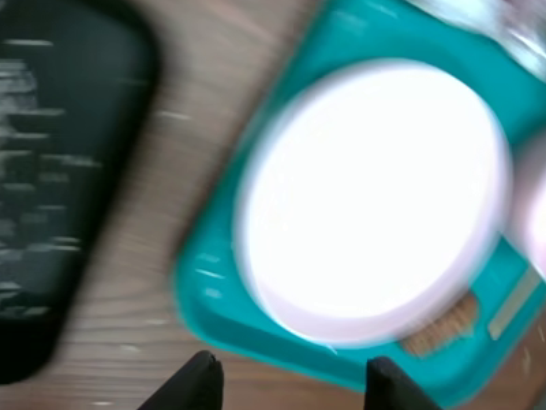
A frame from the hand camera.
Work out how far the surface at x=374, y=90 is from the camera's viewpoint.
[1] 0.251m
[2] 0.418m
Answer: [1]
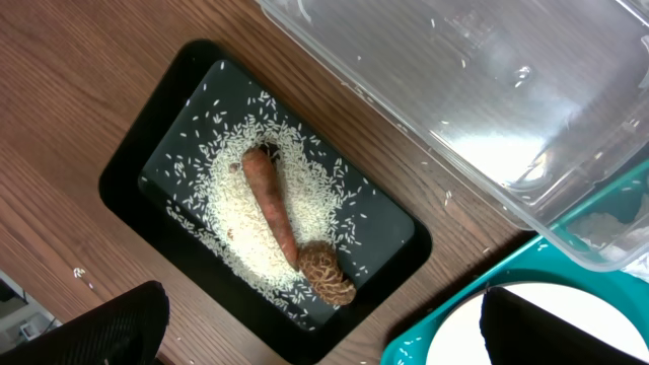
Work out how far the surface at x=75, y=283 is from the camera's viewpoint.
[1] 1.150m
[2] 0.665m
[3] 0.222m
[4] 0.385m
Answer: [4]
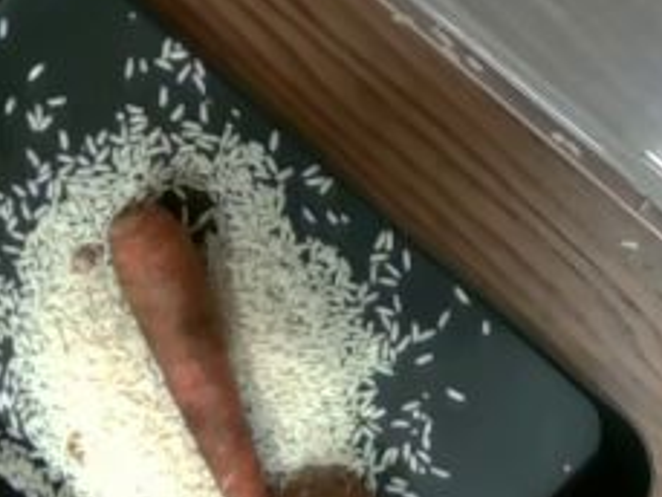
Work out how far the surface at x=322, y=287 is from the camera's viewpoint.
[1] 0.102m
[2] 0.178m
[3] 0.549m
[4] 0.313m
Answer: [4]
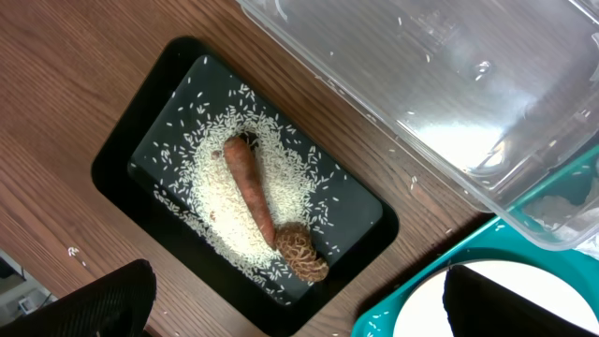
Work out how far the surface at x=353, y=39 is from the camera's viewpoint.
[1] 0.027m
[2] 0.059m
[3] 0.282m
[4] 0.129m
Answer: [3]
